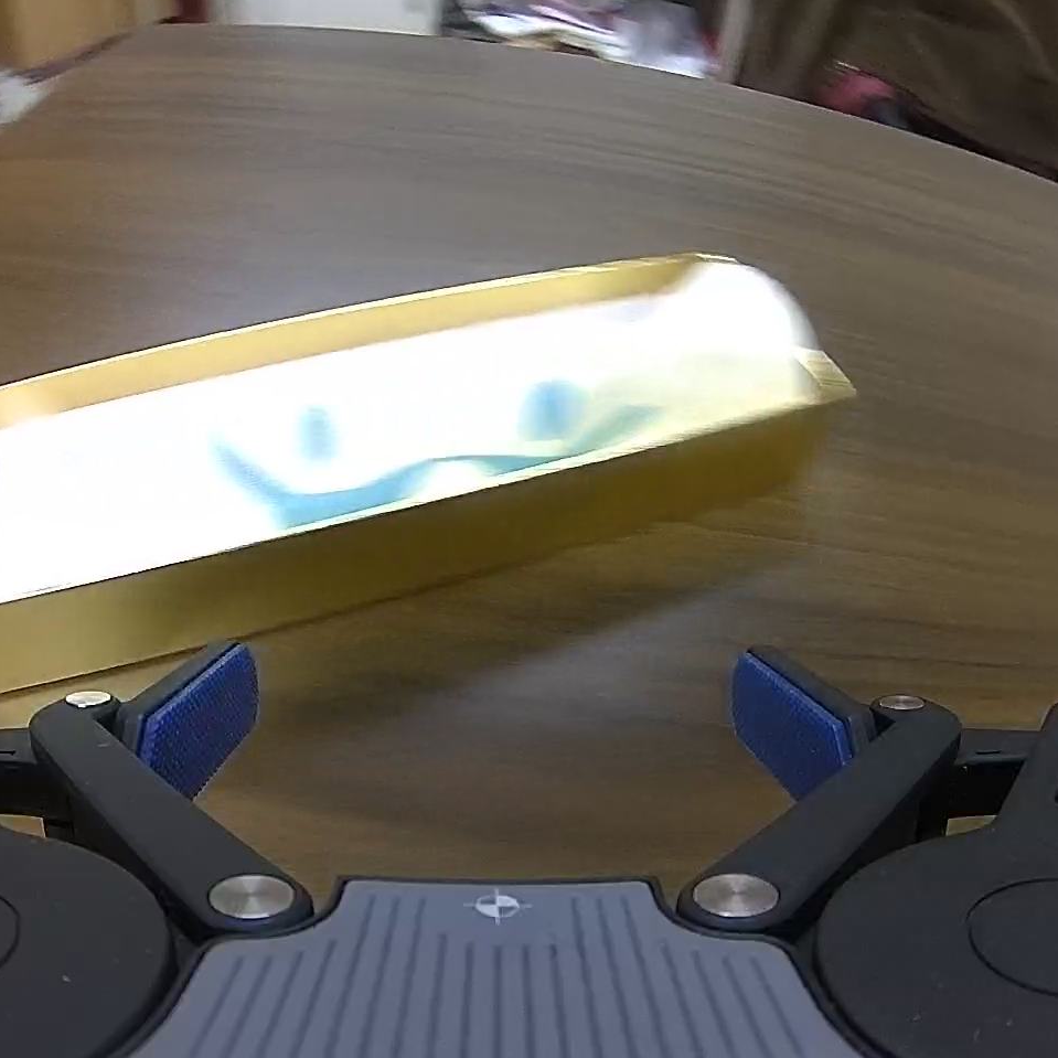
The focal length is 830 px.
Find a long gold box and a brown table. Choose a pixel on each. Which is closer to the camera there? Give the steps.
Long gold box: pixel (370, 538), depth ≈ 23.3 cm
Brown table: pixel (490, 202), depth ≈ 42.9 cm
Compare the depths: 23.3 < 42.9
Answer: long gold box
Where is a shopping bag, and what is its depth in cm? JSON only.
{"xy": [380, 438], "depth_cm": 24.1}
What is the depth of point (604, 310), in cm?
28.9
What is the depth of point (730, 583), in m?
0.27
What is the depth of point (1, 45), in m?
1.26
